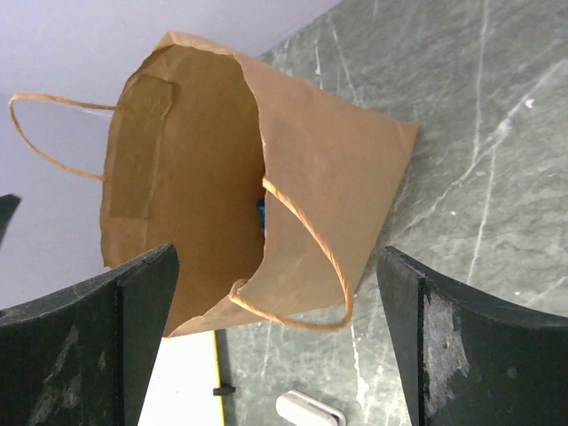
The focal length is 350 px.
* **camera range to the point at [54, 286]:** 27.2 inches.
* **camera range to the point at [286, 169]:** 8.7 inches.
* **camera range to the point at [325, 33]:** 22.0 inches.
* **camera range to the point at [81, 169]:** 30.2 inches.
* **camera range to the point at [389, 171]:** 15.1 inches.
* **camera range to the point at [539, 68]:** 14.5 inches.
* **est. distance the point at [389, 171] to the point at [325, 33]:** 12.0 inches.
